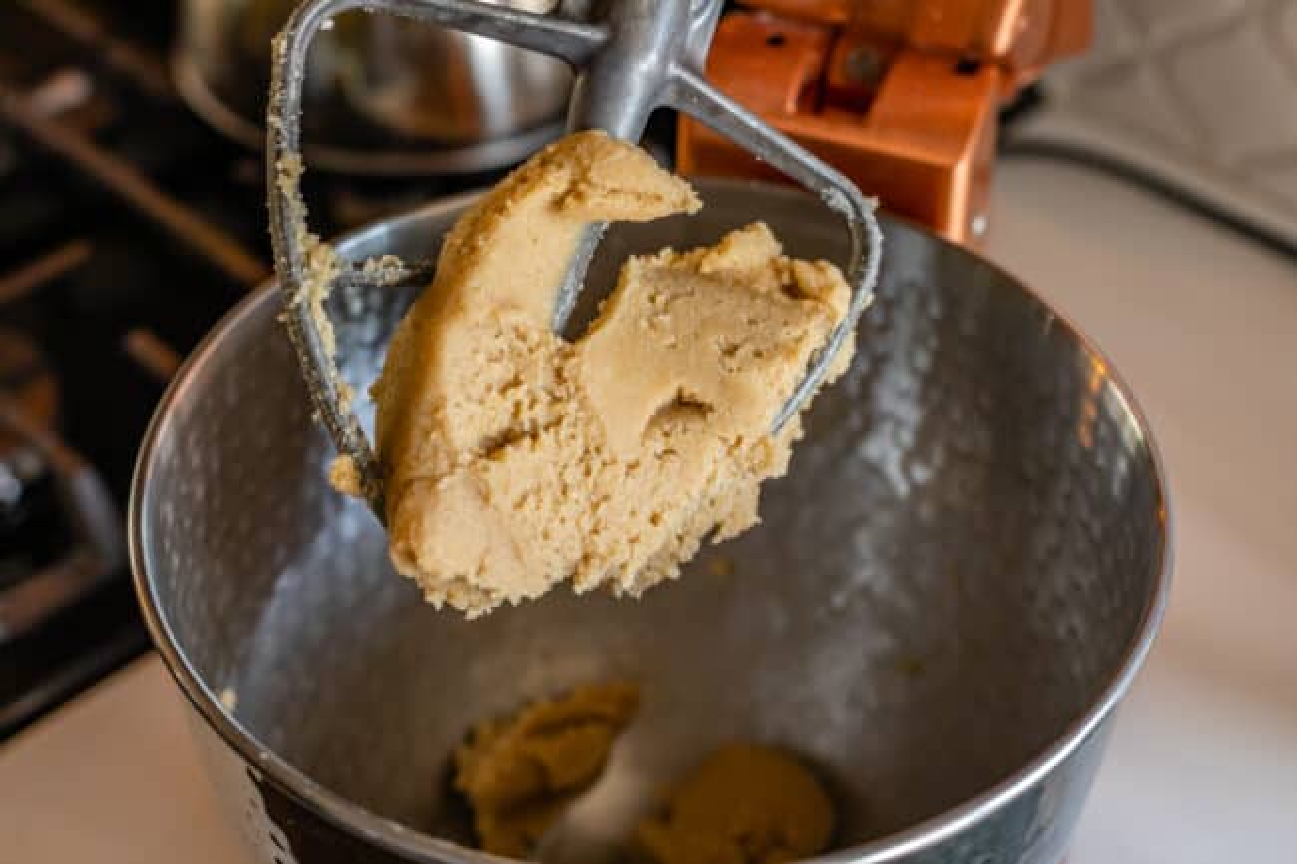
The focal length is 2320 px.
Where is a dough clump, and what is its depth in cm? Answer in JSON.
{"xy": [595, 404], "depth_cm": 41.1}
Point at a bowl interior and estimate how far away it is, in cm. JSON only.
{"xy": [769, 631], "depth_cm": 53.8}
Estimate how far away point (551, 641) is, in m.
0.54
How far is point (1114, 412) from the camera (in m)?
0.45
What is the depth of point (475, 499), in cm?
40.0
